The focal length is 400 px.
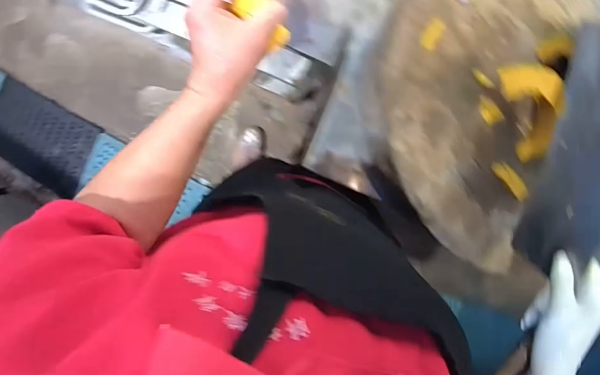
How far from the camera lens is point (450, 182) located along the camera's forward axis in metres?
0.419

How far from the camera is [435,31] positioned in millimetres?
396

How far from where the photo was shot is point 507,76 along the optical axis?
400 millimetres

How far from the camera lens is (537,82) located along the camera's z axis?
14.54 inches

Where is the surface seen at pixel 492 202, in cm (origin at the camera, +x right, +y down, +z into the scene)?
(22.6, 2.6, 42.8)

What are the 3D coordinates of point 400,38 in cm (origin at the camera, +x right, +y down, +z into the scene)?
(11.4, -15.3, 40.2)

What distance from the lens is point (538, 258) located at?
354 mm

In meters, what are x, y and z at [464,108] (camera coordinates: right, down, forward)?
(0.186, -0.077, 0.412)

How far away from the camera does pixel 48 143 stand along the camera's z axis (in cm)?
119.0

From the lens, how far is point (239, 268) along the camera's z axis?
23.2cm

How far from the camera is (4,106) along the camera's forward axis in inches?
46.34

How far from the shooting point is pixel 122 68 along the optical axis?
1170 millimetres
